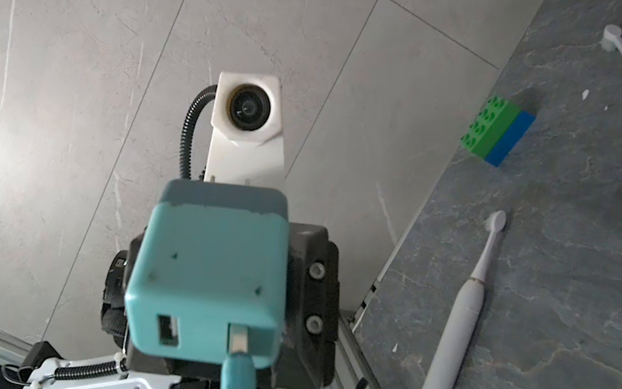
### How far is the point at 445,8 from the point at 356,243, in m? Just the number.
0.355

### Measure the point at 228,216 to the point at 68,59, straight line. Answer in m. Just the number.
0.581

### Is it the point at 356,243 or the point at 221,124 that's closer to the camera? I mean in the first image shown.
point at 221,124

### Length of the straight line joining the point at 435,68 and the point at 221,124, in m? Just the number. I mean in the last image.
0.539

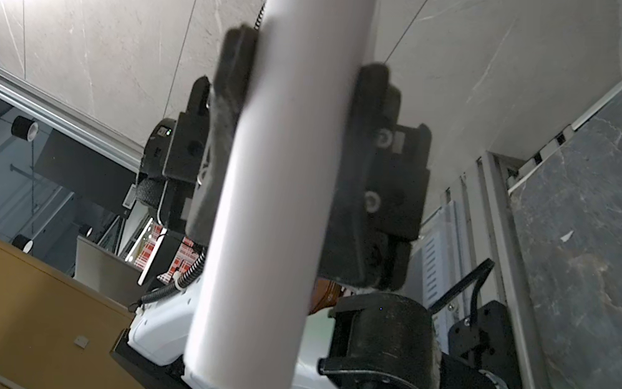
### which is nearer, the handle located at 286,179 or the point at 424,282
handle located at 286,179

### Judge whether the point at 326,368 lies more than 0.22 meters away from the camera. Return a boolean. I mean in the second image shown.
true

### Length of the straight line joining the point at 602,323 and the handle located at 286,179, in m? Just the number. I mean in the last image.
0.338

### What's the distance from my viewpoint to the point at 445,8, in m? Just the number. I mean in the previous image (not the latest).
0.651

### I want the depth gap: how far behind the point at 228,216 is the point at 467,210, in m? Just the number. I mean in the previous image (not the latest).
0.430

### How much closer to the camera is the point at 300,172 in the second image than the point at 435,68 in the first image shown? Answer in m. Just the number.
0.587

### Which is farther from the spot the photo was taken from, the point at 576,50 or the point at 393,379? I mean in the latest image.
point at 576,50

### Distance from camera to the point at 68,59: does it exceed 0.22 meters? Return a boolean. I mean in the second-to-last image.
true

